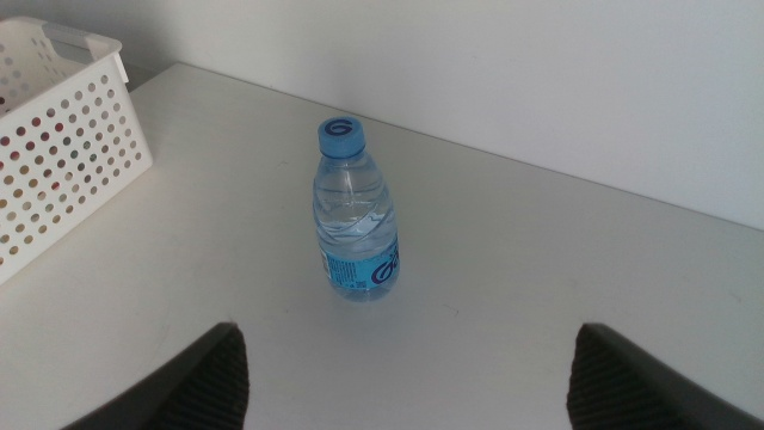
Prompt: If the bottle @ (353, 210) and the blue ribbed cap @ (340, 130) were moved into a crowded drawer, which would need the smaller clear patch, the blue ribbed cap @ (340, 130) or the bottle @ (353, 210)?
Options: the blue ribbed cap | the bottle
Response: the blue ribbed cap

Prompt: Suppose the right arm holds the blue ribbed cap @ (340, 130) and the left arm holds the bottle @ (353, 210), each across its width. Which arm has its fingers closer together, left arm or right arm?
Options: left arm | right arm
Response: right arm

